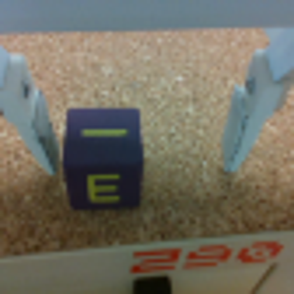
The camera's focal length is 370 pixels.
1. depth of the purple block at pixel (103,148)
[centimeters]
15.9
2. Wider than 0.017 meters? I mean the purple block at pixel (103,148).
yep
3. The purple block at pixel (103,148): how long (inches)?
1.8
